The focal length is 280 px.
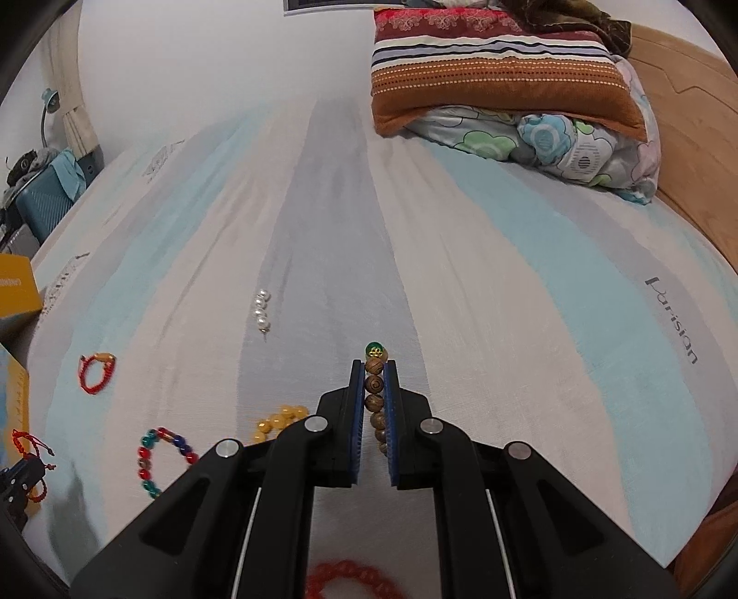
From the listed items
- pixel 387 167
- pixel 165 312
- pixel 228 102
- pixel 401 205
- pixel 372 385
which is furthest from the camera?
pixel 228 102

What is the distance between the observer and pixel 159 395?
0.600ft

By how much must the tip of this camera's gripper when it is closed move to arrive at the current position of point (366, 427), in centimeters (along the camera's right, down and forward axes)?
(-0.9, 5.1, 5.2)

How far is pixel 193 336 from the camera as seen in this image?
0.227 meters

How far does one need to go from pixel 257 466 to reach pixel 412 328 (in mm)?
187

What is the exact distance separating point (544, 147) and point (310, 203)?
19.02 inches

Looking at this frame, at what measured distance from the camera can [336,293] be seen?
0.266 meters

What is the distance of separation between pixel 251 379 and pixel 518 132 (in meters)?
0.681

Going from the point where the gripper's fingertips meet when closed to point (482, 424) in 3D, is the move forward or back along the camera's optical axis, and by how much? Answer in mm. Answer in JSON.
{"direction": "forward", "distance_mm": 49}

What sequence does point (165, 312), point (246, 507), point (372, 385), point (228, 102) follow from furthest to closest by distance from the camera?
point (228, 102)
point (165, 312)
point (372, 385)
point (246, 507)

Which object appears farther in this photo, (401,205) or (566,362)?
(401,205)

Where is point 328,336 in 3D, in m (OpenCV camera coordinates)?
(-0.041, 0.030, 0.232)

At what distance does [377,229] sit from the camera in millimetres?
342

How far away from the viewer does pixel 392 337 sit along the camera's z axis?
0.757ft

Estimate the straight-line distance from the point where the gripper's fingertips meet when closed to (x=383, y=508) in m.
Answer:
0.095

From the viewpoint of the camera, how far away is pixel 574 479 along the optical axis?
13.8 cm

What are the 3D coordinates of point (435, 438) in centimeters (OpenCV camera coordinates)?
(1.5, 3.7, 6.8)

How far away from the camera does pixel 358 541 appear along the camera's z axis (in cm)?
12.7

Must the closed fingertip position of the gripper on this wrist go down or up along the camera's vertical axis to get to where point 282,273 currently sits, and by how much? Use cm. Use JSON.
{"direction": "up", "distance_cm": 6.5}

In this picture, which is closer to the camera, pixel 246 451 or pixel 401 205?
pixel 246 451

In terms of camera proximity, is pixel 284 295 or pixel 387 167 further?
pixel 387 167

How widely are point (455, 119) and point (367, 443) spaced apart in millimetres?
656

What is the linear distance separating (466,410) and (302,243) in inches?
9.95

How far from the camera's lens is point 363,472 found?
0.523 ft

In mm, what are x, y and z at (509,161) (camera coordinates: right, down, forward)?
(311, -325, 559)

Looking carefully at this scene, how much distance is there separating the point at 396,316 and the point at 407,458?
0.184 m

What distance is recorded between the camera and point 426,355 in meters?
0.219
